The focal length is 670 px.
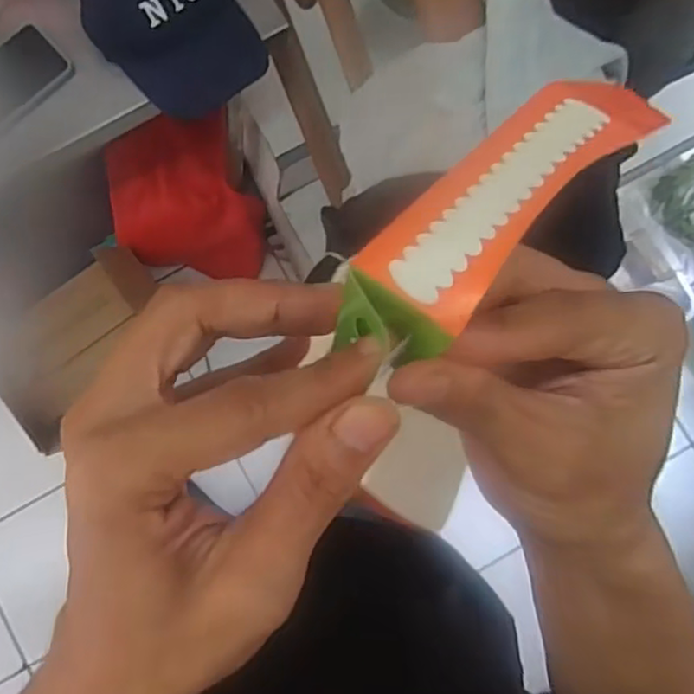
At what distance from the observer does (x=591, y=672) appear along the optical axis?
0.319 m

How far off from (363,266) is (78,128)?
65.5 cm

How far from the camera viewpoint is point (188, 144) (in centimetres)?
120.8

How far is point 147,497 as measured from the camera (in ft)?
0.589

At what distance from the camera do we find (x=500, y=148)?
212 millimetres

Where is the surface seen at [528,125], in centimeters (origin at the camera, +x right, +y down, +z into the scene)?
(5.5, -7.0, 21.8)

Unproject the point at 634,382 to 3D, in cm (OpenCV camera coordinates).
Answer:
(8.6, 1.0, 22.7)

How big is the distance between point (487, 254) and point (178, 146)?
1130mm

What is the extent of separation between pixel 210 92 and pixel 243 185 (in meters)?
0.609

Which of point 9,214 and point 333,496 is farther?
point 9,214

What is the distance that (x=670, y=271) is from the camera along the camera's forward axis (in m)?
1.440

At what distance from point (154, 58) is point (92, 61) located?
0.086 meters

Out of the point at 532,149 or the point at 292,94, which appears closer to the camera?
the point at 532,149

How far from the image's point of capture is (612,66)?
0.576 metres

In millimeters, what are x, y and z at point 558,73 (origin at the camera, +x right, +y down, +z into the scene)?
(156, -209, 532)

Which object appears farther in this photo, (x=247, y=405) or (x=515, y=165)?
(x=515, y=165)

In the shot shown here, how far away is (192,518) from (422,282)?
0.093m

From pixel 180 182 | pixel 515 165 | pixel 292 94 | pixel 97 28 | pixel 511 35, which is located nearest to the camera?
pixel 515 165

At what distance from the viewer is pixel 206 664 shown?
192 mm

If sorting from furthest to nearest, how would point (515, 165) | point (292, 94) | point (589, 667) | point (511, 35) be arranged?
point (292, 94), point (511, 35), point (589, 667), point (515, 165)

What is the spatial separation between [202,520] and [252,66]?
0.621 metres

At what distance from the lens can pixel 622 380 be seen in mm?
226

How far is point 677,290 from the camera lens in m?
1.443
